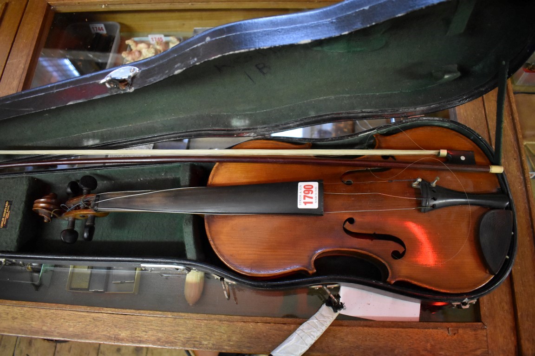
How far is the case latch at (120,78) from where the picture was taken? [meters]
Around 0.399 m
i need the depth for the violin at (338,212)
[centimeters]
Around 46.2 cm
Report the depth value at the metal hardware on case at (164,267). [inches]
Around 19.9 in
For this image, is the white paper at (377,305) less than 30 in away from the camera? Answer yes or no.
Yes
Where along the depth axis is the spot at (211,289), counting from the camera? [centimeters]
Around 56.0 cm
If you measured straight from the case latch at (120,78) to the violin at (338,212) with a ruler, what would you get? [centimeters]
Around 29.1 cm
